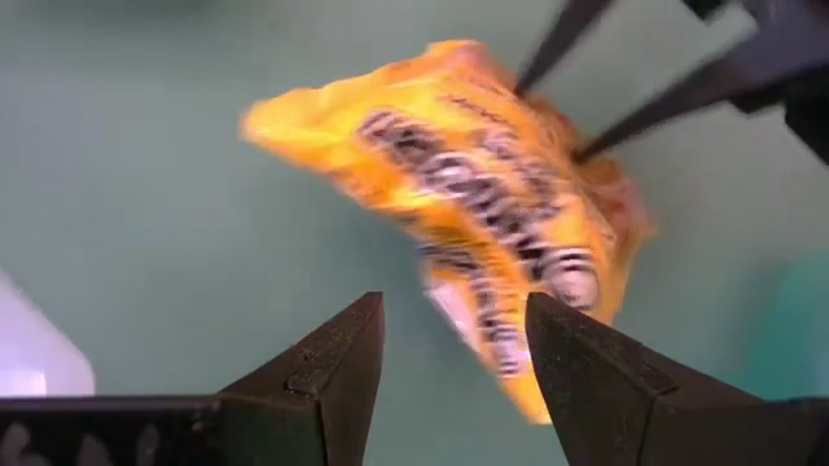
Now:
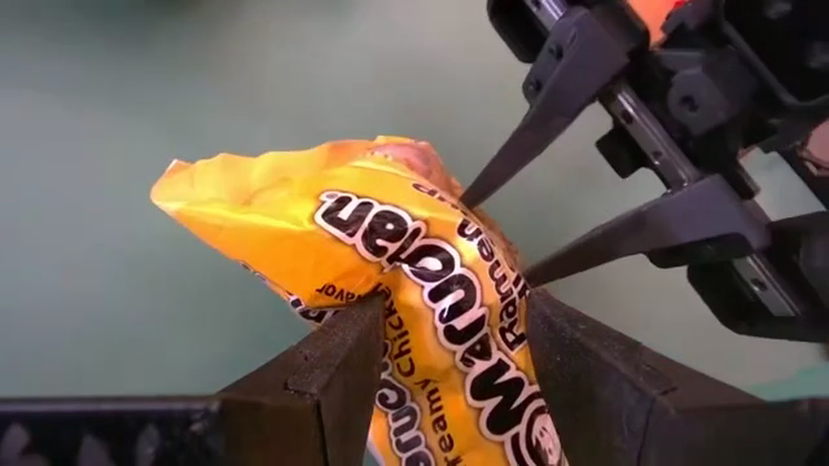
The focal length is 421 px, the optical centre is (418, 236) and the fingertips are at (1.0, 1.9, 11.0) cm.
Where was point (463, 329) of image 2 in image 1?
[497, 215]
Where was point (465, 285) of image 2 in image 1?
[487, 182]
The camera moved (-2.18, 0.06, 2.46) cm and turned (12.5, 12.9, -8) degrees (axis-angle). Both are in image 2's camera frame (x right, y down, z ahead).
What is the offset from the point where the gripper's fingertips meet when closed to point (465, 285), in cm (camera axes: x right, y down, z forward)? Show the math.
Same point in image 1: (487, 182)
Lens distortion: small
Without the rotation = (487, 182) rotated by (-12.5, -12.9, 8) degrees = (392, 278)
Shift in x = 392 - 465 = -73 px
Pixels from centre = 392 - 418 = -26 px
Depth = (focal length * move right - pixels from centre * move ahead) / shift = (421 * (-2.18) - (-26) * 2.46) / (-73) = (-917.78 - (-63.96)) / (-73) = -853.82 / (-73) = 11.7 cm
Right of the camera = (x - centre x) * depth / focal length = (465 - 418) * 11.7 / 421 = 1.3 cm
Down from the camera = (y - centre y) * depth / focal length = (285 - 236) * 11.7 / 421 = 1.4 cm
From the fingertips = (right, down, depth) - fingertips = (1.3, 1.4, 11.7) - (1.0, 1.9, 11.0) = (0.3, -0.5, 0.7) cm
Between the fingers? maybe
